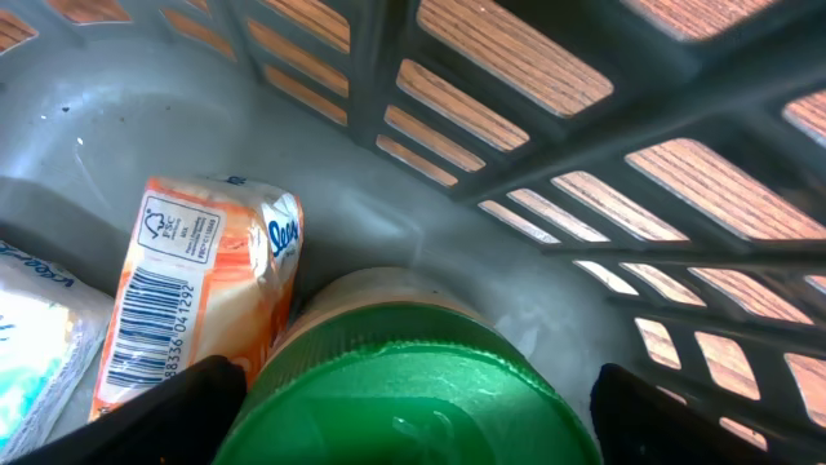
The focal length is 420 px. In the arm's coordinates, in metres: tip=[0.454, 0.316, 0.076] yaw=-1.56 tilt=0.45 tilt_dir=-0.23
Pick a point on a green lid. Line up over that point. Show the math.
Green lid: at (386, 420)
Going straight down, the gripper lands at: (410, 382)
Offset right in the picture: about -0.008 m
Offset up in the picture: about 0.007 m (as if seen from straight overhead; perspective puts the point's pixel below the landing spot)
Picture right, in the arm's axes = (cos(yaw), sin(yaw)) = (cos(-1.56), sin(-1.56)) = (0.011, -1.000)
Picture up, in the arm's axes = (-sin(yaw), cos(yaw)) = (1.000, 0.011)
Move = offset right * picture right + offset up * picture up = -0.008 * (0.011, -1.000) + 0.007 * (1.000, 0.011) = (0.007, 0.008) m
Target = tip + move = (0.454, 0.316) + (0.007, 0.008) = (0.461, 0.324) m
Distance to move = sqrt(0.007^2 + 0.008^2) = 0.011 m
Lined up to begin with (within 0.02 m)? 0.011 < 0.02, so yes
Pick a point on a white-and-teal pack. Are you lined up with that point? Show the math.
White-and-teal pack: at (31, 349)
Going straight down, the gripper lands at: (410, 382)
Offset right in the picture: about -0.098 m
Offset up in the picture: about 0.002 m
Picture right, in the arm's axes = (cos(yaw), sin(yaw)) = (cos(-1.56), sin(-1.56)) = (0.011, -1.000)
Picture up, in the arm's axes = (-sin(yaw), cos(yaw)) = (1.000, 0.011)
Move = offset right * picture right + offset up * picture up = -0.098 * (0.011, -1.000) + 0.002 * (1.000, 0.011) = (0.001, 0.098) m
Target = tip + move = (0.454, 0.316) + (0.001, 0.098) = (0.455, 0.414) m
Distance to move = sqrt(0.001^2 + 0.098^2) = 0.098 m
Lined up (within 0.02 m)? 0.098 >= 0.02, so no
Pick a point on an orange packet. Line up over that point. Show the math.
Orange packet: at (194, 297)
Going straight down, the gripper lands at: (410, 382)
Offset right in the picture: about -0.047 m
Offset up in the picture: about 0.020 m
Picture right, in the arm's axes = (cos(yaw), sin(yaw)) = (cos(-1.56), sin(-1.56)) = (0.011, -1.000)
Picture up, in the arm's axes = (-sin(yaw), cos(yaw)) = (1.000, 0.011)
Move = offset right * picture right + offset up * picture up = -0.047 * (0.011, -1.000) + 0.020 * (1.000, 0.011) = (0.019, 0.047) m
Target = tip + move = (0.454, 0.316) + (0.019, 0.047) = (0.473, 0.363) m
Distance to move = sqrt(0.019^2 + 0.047^2) = 0.051 m
Lined up to begin with (within 0.02 m)? 0.051 >= 0.02, so no
